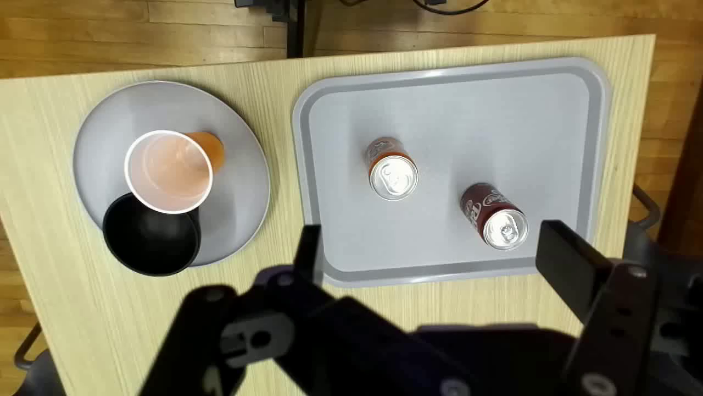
### If the camera turned away from the cup by mistake, from which edge of the view would the cup leave, right or left?
(1) left (2) right
(1) left

### Is it false that the grey tray at pixel (498,124) sits right of the photo's centre?
(1) yes (2) no
(2) no

